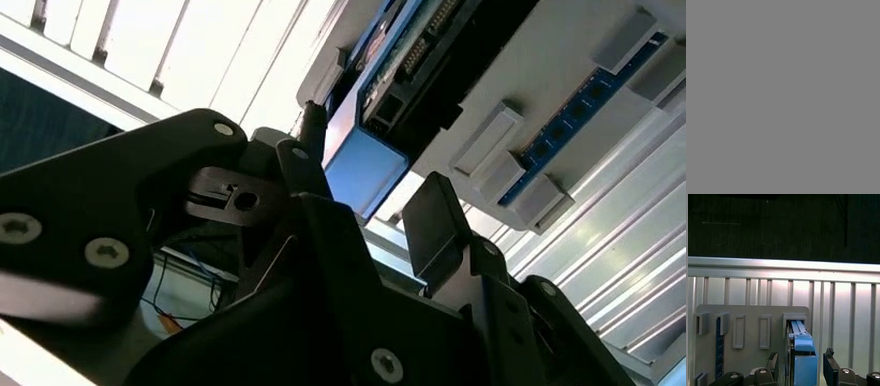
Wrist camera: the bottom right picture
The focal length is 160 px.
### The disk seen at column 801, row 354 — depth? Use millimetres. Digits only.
144

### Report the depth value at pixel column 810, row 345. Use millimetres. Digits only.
144

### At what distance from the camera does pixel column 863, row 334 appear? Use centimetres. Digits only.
29.3

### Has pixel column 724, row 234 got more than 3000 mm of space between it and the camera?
No.

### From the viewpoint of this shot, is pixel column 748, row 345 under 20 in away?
Yes.

